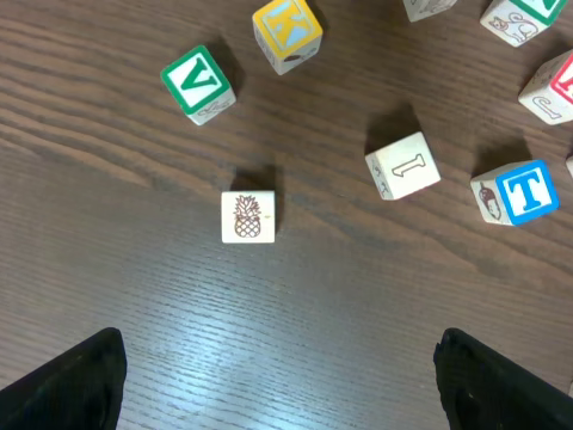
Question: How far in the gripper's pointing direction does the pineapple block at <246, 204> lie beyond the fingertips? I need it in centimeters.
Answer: 13.0 centimeters

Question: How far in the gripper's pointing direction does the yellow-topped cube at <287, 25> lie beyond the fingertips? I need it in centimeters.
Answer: 16.9 centimeters

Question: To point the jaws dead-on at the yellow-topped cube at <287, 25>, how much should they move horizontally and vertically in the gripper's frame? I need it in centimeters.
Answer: 0.6 centimeters to the right, 7.2 centimeters up

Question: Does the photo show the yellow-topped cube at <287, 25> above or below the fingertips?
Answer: above

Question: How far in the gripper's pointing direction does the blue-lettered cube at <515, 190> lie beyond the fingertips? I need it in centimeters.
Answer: 13.3 centimeters

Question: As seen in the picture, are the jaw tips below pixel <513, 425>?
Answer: no

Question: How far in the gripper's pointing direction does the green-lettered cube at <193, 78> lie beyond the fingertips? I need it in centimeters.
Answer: 15.8 centimeters

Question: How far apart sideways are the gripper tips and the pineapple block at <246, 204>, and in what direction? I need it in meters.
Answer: 0.017 meters to the left

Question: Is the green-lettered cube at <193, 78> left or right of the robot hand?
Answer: left

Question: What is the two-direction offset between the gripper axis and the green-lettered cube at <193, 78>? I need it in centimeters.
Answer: 4.6 centimeters to the left, 4.6 centimeters up

